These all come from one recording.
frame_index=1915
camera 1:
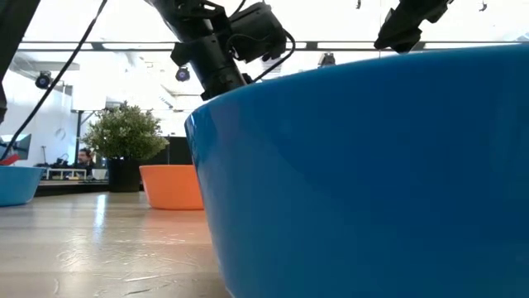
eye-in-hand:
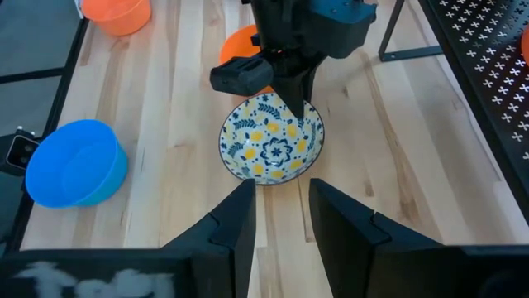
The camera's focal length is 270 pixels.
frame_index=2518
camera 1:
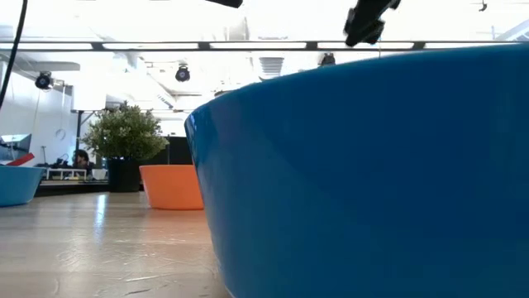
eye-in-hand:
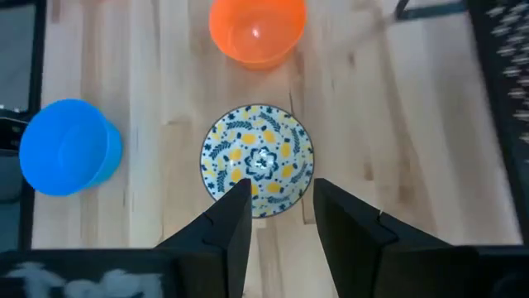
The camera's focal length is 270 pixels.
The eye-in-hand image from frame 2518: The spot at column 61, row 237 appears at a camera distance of 35.1 cm.
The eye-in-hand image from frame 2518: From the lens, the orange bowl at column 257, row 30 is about 36.2 cm away.
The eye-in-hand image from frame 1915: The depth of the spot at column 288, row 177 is 31.2 cm.
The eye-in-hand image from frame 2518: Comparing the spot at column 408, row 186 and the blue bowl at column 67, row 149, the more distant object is the blue bowl at column 67, row 149.
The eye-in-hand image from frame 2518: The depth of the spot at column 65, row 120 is 35.5 cm.
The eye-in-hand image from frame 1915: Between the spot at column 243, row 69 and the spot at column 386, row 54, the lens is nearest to the spot at column 243, row 69.
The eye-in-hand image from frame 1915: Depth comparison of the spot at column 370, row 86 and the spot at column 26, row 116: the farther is the spot at column 26, row 116.
